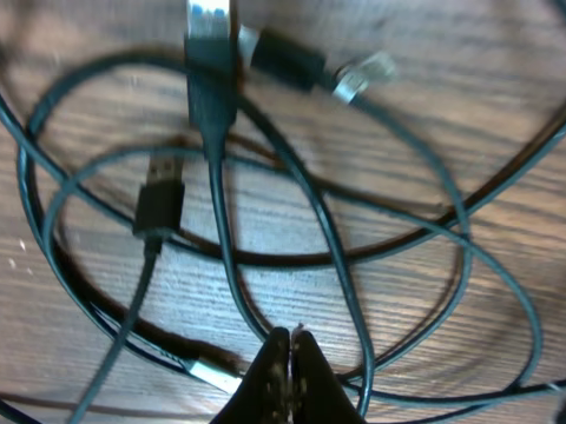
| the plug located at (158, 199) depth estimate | 121 mm |
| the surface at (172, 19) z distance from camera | 117 mm |
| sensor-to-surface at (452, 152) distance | 134 mm |
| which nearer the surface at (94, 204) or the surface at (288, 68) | the surface at (288, 68) |
